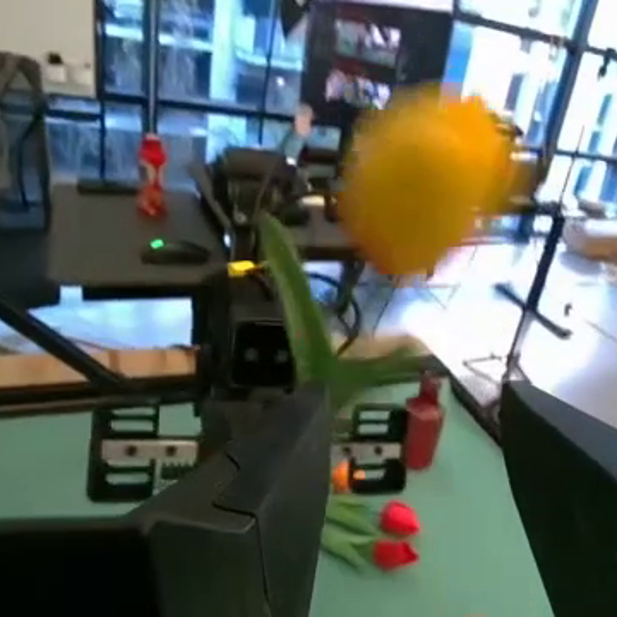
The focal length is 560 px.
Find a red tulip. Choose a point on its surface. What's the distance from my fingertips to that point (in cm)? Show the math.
Where the fingertips would meet: at (430, 402), depth ≈ 10.9 cm
Red tulip: at (393, 554), depth ≈ 60.6 cm
Forward = object depth - fingertip depth = 60.6 - 10.9 = 49.7 cm
Right of the fingertips ≈ 0.8 cm
Down from the fingertips ≈ 25.1 cm
Distance = sqrt(forward^2 + right^2 + down^2) = sqrt(49.7^2 + 0.8^2 + 25.1^2) = 55.7 cm
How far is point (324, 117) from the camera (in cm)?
144.8
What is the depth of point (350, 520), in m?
0.656
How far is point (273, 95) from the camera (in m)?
3.525
